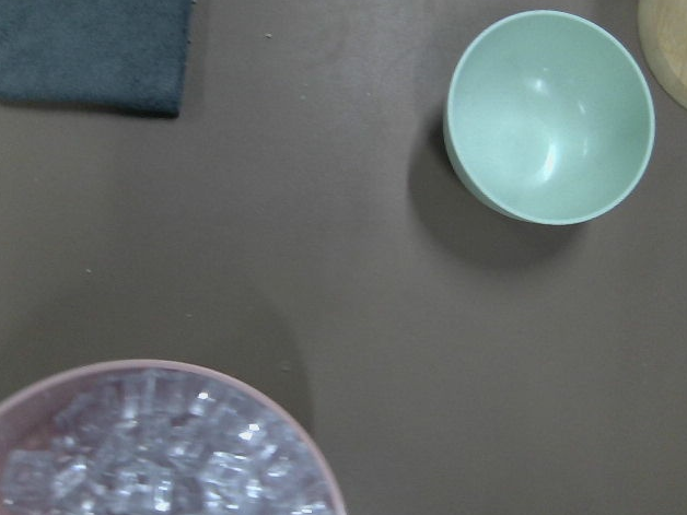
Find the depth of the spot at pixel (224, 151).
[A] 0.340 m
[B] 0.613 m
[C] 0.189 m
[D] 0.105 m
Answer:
A
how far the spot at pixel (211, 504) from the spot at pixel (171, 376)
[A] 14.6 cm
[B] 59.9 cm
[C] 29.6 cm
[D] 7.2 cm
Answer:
D
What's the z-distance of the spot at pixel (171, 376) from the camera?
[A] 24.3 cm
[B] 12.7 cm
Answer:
A
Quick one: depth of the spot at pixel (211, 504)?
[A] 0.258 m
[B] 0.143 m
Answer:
A
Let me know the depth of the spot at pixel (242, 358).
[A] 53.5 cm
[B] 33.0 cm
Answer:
B
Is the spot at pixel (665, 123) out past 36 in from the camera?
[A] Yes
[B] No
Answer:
B
